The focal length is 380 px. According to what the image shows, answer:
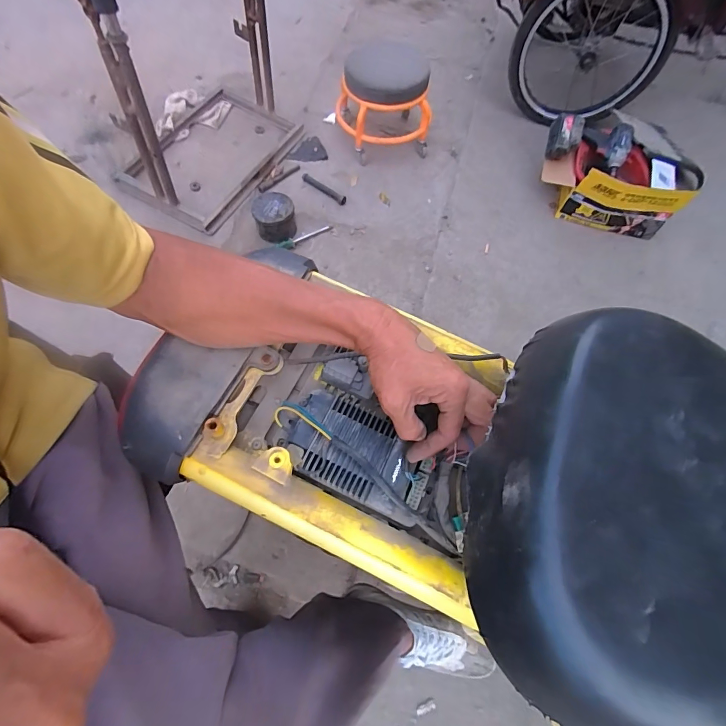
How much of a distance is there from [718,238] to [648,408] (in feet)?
4.509

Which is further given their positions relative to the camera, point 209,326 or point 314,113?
point 314,113

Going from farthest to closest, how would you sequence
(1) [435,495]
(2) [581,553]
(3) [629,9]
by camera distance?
(3) [629,9] > (1) [435,495] > (2) [581,553]

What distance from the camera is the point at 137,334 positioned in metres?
1.107

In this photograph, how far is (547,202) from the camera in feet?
4.140

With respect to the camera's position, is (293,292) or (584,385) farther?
(293,292)

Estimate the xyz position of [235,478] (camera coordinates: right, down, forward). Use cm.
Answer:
(-11.8, 10.7, 35.6)

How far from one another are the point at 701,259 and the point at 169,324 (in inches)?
56.61

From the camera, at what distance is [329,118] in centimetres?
137.0

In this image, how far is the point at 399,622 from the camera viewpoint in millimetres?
608

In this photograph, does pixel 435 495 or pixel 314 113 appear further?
pixel 314 113

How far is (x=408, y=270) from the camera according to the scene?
1.155 metres

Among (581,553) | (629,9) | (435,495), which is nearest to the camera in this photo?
(581,553)

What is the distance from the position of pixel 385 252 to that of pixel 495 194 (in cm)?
44.6

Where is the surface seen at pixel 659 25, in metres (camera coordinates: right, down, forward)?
(0.887, -1.008, 1.149)

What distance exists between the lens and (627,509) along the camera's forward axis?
8.63 inches

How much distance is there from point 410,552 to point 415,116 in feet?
4.832

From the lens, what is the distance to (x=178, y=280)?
348mm

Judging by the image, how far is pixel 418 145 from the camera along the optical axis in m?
1.309

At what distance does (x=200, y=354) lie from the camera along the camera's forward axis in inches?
15.14

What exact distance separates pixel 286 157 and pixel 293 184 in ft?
0.426

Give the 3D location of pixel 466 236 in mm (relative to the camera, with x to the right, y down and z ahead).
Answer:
(324, -396, 1207)

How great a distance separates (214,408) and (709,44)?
1905mm
